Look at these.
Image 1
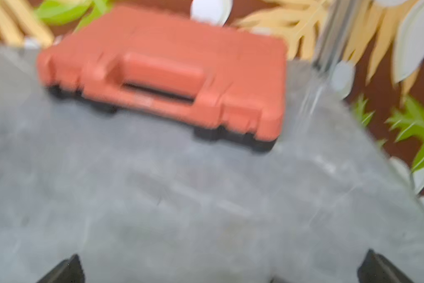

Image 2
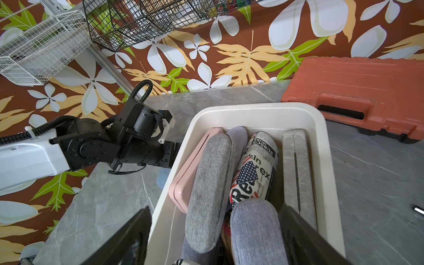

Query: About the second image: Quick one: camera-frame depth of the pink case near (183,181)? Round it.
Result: I'd say 9 in.
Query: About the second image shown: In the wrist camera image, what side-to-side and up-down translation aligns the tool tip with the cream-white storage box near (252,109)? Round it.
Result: Adjust 3 in right and 0 in up.
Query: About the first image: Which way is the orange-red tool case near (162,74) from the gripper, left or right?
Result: Left, judging by the image.
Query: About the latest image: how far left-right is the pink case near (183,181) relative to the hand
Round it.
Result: Estimate: 2 in left.
